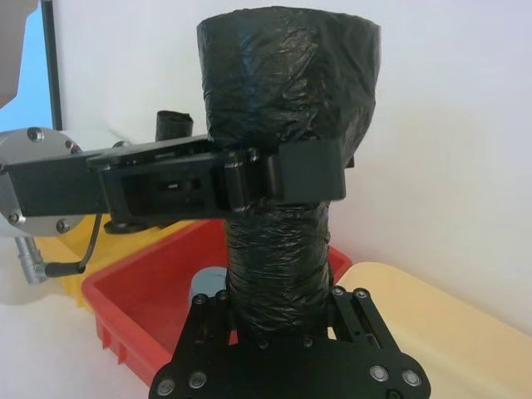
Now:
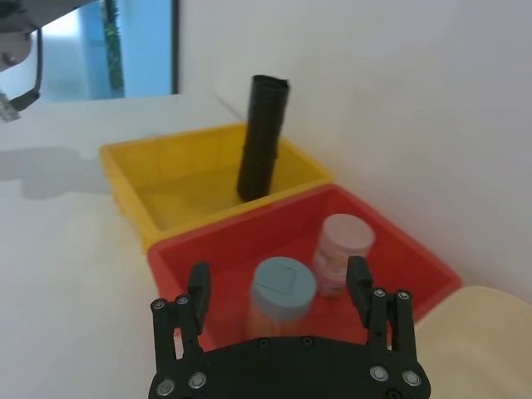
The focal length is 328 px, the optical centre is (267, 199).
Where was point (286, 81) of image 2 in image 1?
[187, 115]
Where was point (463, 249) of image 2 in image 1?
[349, 237]
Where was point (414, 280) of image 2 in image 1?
hidden
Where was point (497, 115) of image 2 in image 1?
hidden
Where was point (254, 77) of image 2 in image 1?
[159, 113]
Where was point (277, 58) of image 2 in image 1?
[171, 92]
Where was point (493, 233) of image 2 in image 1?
[367, 220]
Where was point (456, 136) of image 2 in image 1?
hidden
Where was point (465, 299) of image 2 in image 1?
[356, 273]
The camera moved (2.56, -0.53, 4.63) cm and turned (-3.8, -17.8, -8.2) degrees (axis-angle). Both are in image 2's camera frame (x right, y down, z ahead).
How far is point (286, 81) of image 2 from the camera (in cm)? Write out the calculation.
Match in image 1: (187, 115)
Lens distortion: small
Corrected for the turn = (187, 115) rotated by (3.8, 17.8, 8.2) degrees = (304, 90)
Parallax in x = 304 - 286 = 18 px
Pixels from centre = 304 - 267 = 37 px
Depth = (focal length * move right - pixels from centre * move ahead) / parallax = (328 * 2.56 - 37 * 4.63) / 18 = (839.68 - 171.31) / 18 = 668.37 / 18 = 37.1 cm
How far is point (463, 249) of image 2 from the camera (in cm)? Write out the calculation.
Match in image 1: (349, 237)
Lens distortion: small
Corrected for the turn = (349, 237) rotated by (3.8, 17.8, 8.2) degrees = (463, 239)
Parallax in y = 239 - 249 = -10 px
Pixels from centre = 239 - 199 = 40 px
Depth = (focal length * move down - pixels from centre * move ahead) / parallax = (328 * (-0.53) - 40 * 4.63) / (-10) = (-173.84 - 185.2) / (-10) = -359.04 / (-10) = 35.9 cm
